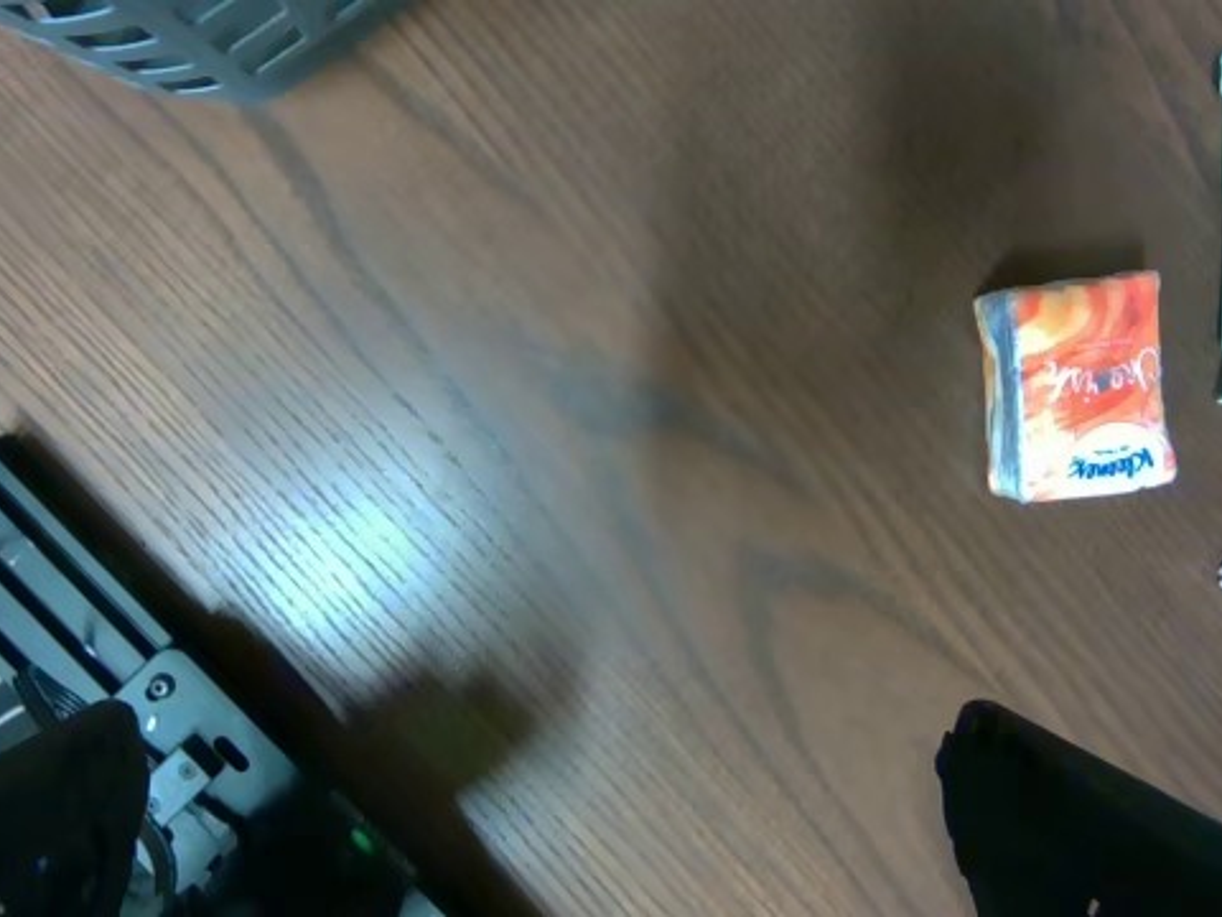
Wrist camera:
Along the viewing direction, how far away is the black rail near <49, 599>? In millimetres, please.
It's 309 millimetres away.
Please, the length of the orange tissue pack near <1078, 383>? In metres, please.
Roughly 0.073 metres at its longest.
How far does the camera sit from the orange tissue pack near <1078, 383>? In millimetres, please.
It's roughly 270 millimetres from the lens.
